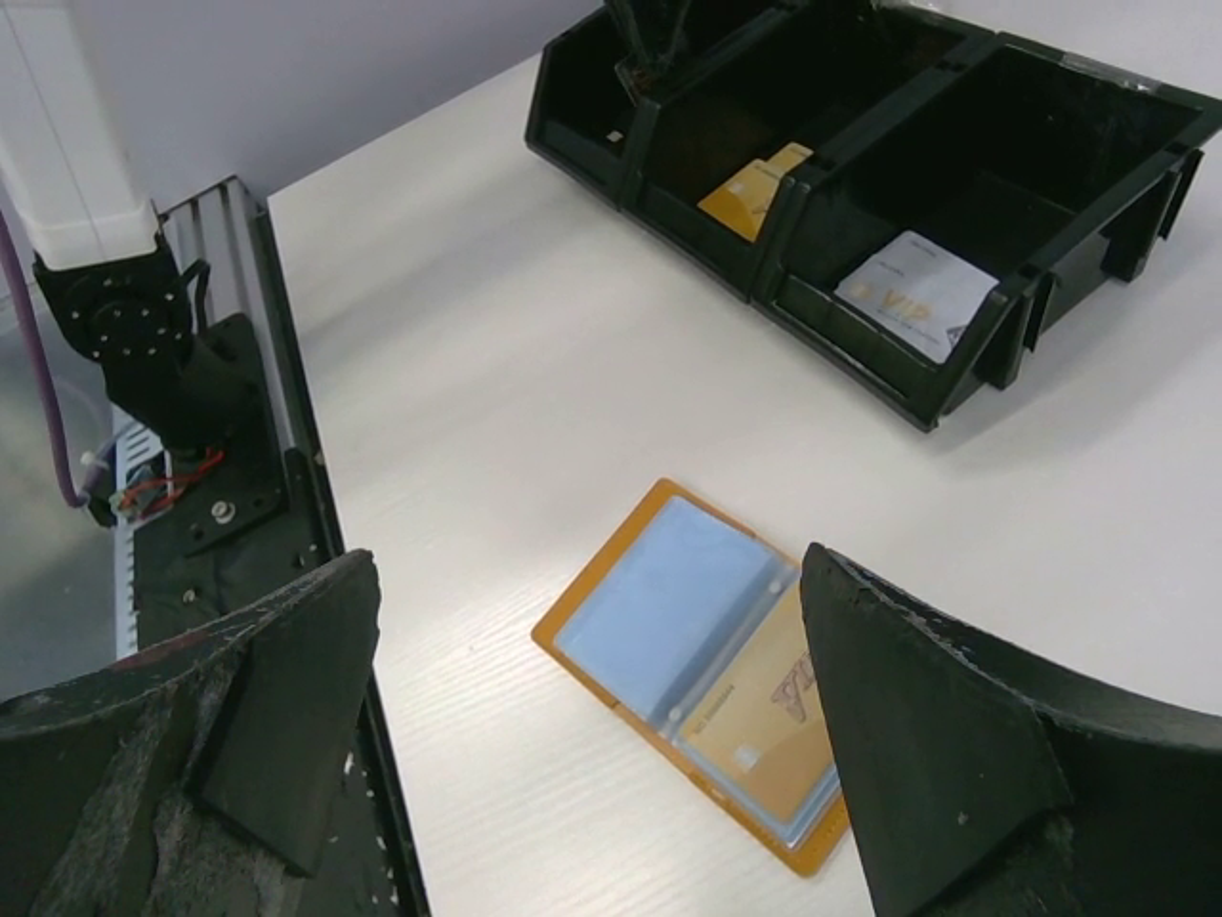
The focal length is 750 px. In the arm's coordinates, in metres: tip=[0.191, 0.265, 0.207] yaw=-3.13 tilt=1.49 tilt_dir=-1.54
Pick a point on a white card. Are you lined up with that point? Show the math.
White card: at (913, 287)
Where the gripper would land if it went straight down: (716, 776)
Gap right in the image ≈ 0.128 m
Gap up in the image ≈ 0.238 m
Image right, in the arm's axes = (cos(yaw), sin(yaw)) = (cos(-3.13), sin(-3.13)) = (-1.000, -0.012)
Image up, in the arm's axes = (-sin(yaw), cos(yaw)) = (0.012, -1.000)
Move = gap right · image right + gap up · image up = 0.128 · (-1.000, -0.012) + 0.238 · (0.012, -1.000) = (-0.125, -0.240) m
New position = tip + move = (0.191, 0.265) + (-0.125, -0.240) = (0.066, 0.025) m
Length of the move = √((-0.125)² + (-0.240)²) = 0.271 m
Lined up (within 0.02 m)? 0.271 ≥ 0.02, so no
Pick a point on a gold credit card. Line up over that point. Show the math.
Gold credit card: at (757, 726)
Where the gripper would land if it went straight down: (716, 776)
Gap right in the image ≈ 0.018 m
Gap up in the image ≈ 0.018 m
Image right, in the arm's axes = (cos(yaw), sin(yaw)) = (cos(-3.13), sin(-3.13)) = (-1.000, -0.012)
Image up, in the arm's axes = (-sin(yaw), cos(yaw)) = (0.012, -1.000)
Move = gap right · image right + gap up · image up = 0.018 · (-1.000, -0.012) + 0.018 · (0.012, -1.000) = (-0.018, -0.018) m
New position = tip + move = (0.191, 0.265) + (-0.018, -0.018) = (0.173, 0.247) m
Length of the move = √((-0.018)² + (-0.018)²) = 0.025 m
Lined up already (within 0.02 m)? 0.025 ≥ 0.02, so no
